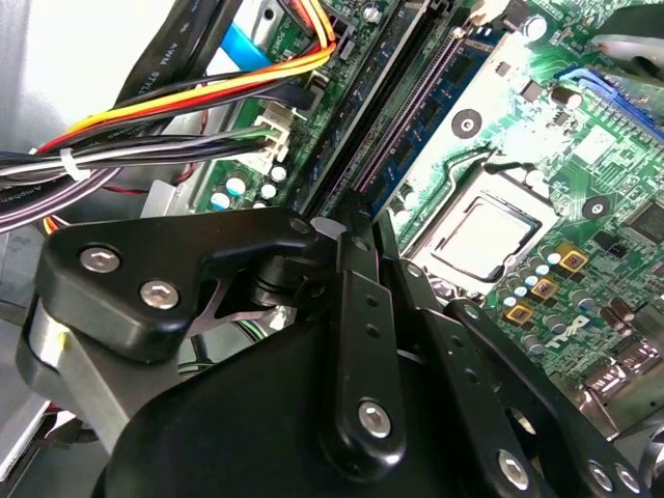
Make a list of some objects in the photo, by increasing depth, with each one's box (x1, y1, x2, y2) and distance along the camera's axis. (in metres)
- blue cable: [221, 23, 272, 71]; 0.111 m
- blue RAM stick: [555, 66, 664, 140]; 0.138 m
- blue RAM stick: [366, 30, 504, 216]; 0.139 m
- green motherboard: [195, 0, 397, 212]; 0.140 m
- green motherboard: [394, 0, 664, 381]; 0.172 m

